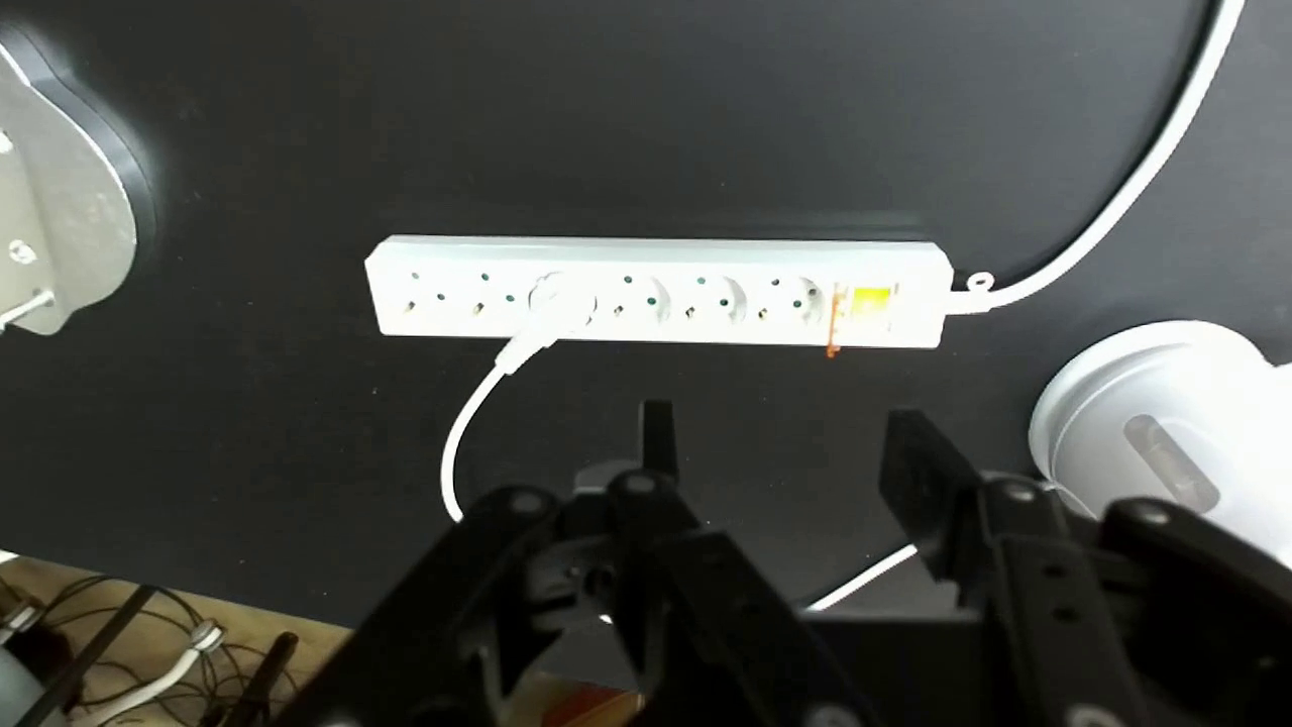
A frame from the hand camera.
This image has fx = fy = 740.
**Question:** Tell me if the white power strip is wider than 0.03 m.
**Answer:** yes

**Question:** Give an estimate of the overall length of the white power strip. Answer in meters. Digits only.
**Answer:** 0.322

